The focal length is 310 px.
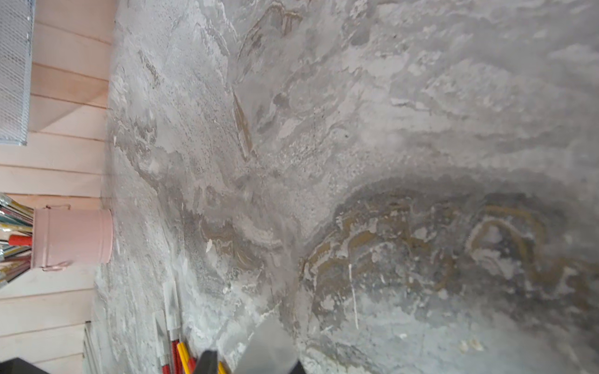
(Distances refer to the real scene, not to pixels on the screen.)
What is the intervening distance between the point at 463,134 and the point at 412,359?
81 millimetres

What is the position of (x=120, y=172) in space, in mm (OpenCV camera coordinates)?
(-303, -23, 485)

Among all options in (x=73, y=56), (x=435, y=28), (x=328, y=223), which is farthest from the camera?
(x=73, y=56)

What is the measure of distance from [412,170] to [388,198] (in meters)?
0.014

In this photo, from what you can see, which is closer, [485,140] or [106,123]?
[485,140]

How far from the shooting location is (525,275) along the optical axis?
10.5cm

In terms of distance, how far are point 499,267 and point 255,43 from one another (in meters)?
0.181

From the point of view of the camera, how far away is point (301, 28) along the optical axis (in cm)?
18.0

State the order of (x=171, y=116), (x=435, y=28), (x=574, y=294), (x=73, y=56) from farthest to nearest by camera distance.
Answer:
(x=73, y=56) > (x=171, y=116) > (x=435, y=28) > (x=574, y=294)

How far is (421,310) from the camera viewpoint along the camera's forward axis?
12.6cm

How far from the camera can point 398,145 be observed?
0.136 metres

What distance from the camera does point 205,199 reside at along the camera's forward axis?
0.257m

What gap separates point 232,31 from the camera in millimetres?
235

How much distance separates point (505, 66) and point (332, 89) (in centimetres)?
7.1

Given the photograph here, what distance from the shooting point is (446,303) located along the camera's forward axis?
0.396 feet

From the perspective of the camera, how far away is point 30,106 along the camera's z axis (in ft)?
1.716

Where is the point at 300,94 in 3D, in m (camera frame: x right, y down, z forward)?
(-0.001, -0.049, 0.178)

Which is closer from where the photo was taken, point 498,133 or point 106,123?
point 498,133

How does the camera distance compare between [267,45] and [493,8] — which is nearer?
[493,8]

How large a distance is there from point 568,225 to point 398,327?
0.210ft

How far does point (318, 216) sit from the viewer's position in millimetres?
166

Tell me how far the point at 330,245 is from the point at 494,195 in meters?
0.071

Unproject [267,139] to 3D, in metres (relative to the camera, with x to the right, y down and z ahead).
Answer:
(-0.022, -0.028, 0.198)
